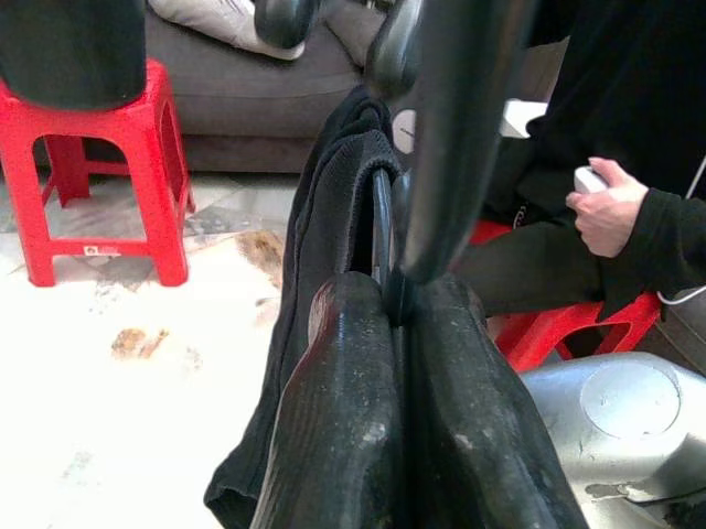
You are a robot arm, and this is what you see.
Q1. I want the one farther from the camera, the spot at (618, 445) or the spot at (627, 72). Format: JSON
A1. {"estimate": "spot at (627, 72)"}

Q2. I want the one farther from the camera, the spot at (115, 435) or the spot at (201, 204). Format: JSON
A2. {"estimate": "spot at (201, 204)"}

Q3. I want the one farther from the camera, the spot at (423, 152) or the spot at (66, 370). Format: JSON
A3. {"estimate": "spot at (66, 370)"}

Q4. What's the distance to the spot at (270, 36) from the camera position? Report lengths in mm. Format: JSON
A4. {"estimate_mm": 117}

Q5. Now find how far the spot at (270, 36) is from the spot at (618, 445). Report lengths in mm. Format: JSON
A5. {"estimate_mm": 289}

